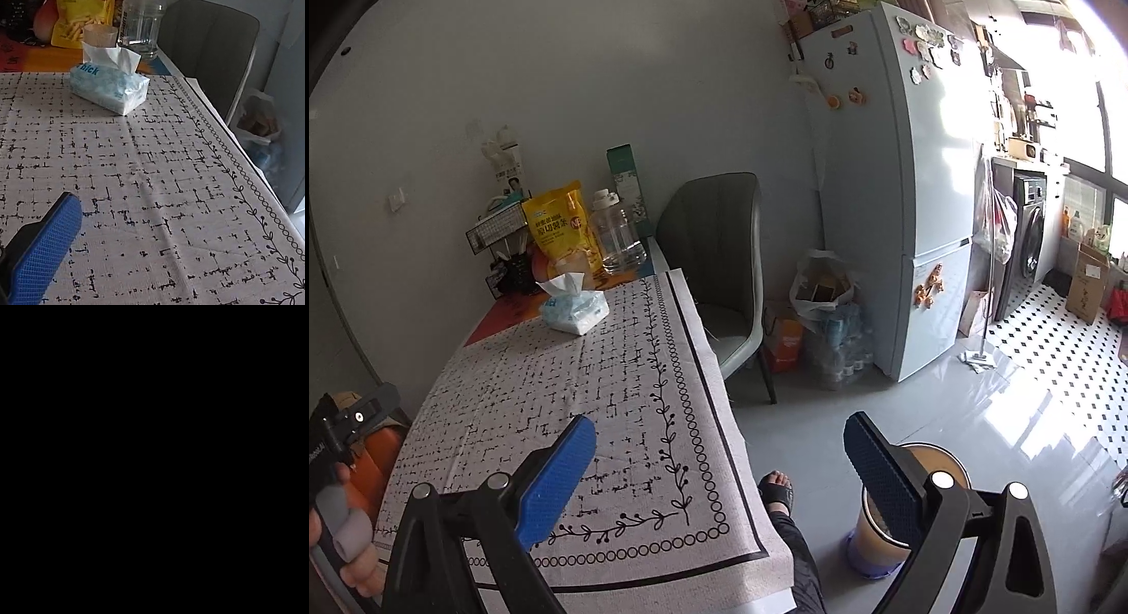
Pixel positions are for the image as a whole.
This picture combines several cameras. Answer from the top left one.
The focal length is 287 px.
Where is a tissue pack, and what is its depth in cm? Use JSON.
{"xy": [108, 86], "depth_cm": 51.4}
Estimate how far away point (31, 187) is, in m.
0.32
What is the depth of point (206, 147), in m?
0.50
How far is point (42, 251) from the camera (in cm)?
7.9
